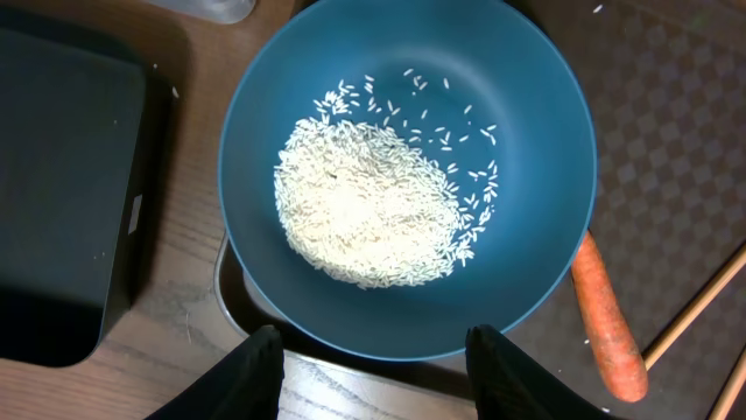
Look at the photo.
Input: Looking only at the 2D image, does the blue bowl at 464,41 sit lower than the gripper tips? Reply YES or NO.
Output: NO
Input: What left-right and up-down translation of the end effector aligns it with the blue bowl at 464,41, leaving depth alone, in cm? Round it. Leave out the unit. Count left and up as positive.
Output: [-5, +6]
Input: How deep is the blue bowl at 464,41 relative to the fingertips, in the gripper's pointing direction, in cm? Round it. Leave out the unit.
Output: 17
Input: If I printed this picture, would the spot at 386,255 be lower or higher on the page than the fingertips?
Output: higher
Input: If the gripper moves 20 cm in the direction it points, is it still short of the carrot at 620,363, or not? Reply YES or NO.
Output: NO
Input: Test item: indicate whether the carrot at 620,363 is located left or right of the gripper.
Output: right
